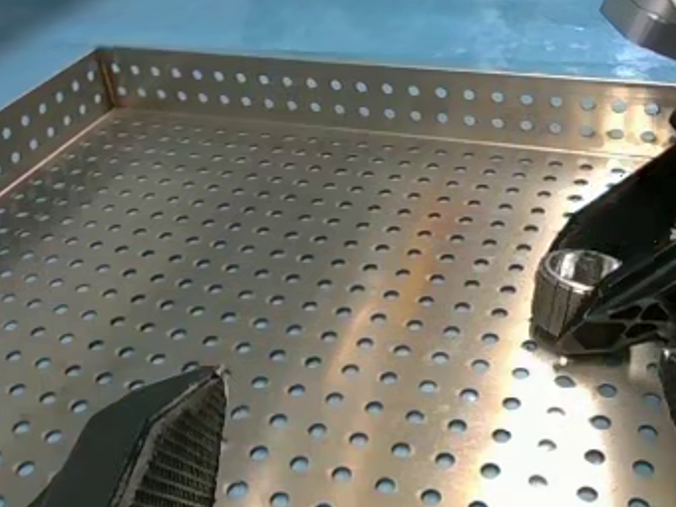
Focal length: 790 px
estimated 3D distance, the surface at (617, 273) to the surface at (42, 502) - 22 cm.
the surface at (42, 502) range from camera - 7 cm.
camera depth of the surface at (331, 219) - 36 cm.
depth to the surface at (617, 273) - 26 cm.
